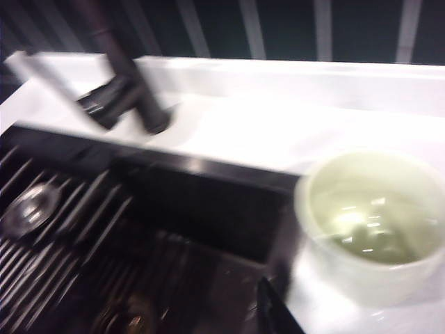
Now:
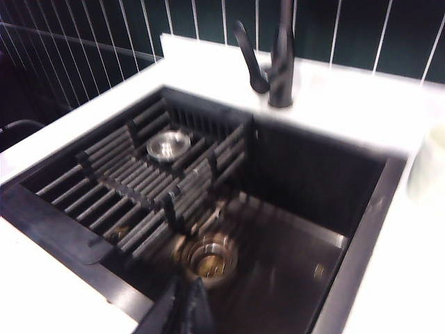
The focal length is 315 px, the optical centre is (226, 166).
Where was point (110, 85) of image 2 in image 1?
hidden
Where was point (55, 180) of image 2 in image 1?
out of view
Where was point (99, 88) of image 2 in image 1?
out of view
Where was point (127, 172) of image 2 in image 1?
out of view
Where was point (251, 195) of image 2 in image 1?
[172, 232]
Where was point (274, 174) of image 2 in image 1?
[177, 212]
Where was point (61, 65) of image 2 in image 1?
out of view
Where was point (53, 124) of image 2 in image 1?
out of view
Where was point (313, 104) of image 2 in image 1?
[200, 115]
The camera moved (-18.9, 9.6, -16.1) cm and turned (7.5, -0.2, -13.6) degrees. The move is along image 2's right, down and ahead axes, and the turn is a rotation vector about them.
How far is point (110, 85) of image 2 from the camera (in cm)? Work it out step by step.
In image 1: hidden, so can't triangulate
Depth ≈ 103.3 cm
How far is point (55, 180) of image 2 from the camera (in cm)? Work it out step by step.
In image 1: out of view, so can't triangulate
Depth ≈ 52.6 cm
